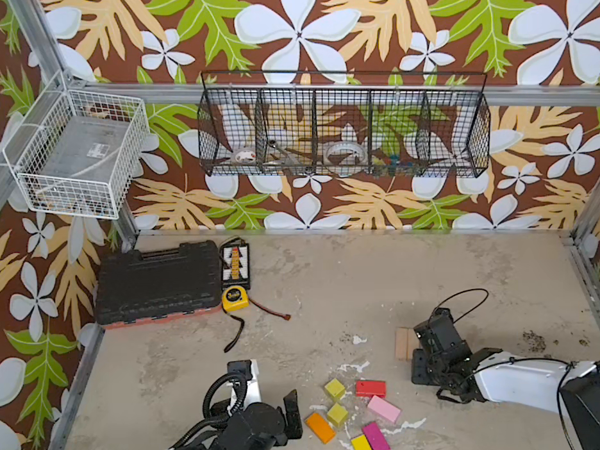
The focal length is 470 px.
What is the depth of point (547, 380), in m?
0.561
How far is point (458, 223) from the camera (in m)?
1.248
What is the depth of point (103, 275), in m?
1.087
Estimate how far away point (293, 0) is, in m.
0.822
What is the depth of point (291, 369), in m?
0.981
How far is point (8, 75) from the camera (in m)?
0.799
